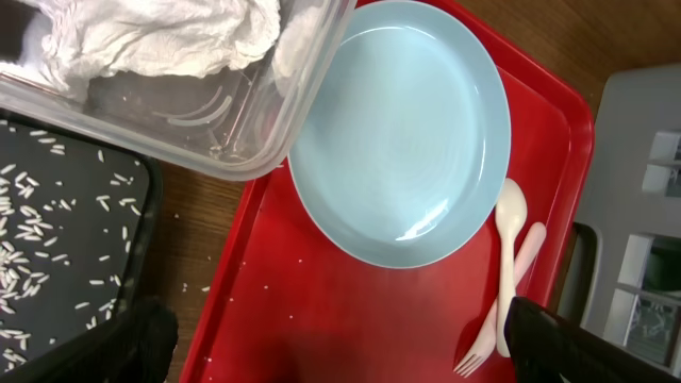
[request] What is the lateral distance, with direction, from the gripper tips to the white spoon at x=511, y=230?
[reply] 15.0cm to the right
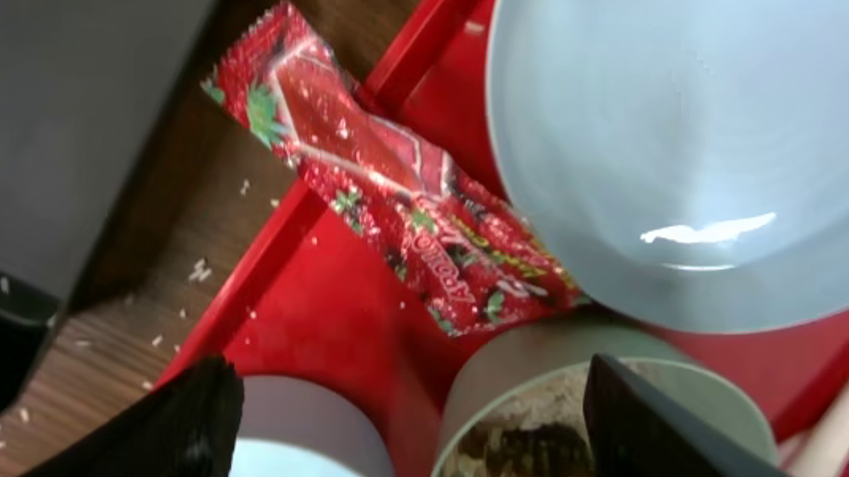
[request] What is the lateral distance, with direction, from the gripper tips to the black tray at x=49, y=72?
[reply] 11.5cm to the left
